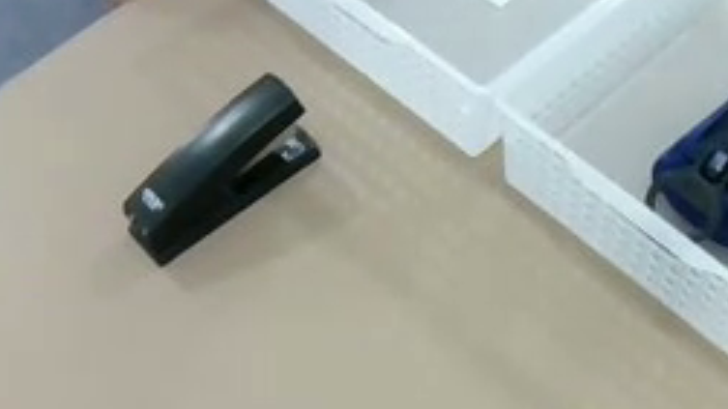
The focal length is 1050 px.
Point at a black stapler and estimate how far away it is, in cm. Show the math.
Position in the image: (250, 143)
Opposite edges: (138, 239), (301, 108)
Apparent size = √((301 − 138)² + (239 − 108)²) = 209 px
Actual size ≈ 11.5 cm
Distance from the camera = focal length × actual size / apparent size = 1050 × 11.5 / 209 = 57.8 cm
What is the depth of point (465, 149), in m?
0.628
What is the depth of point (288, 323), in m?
0.566
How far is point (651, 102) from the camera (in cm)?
66.1
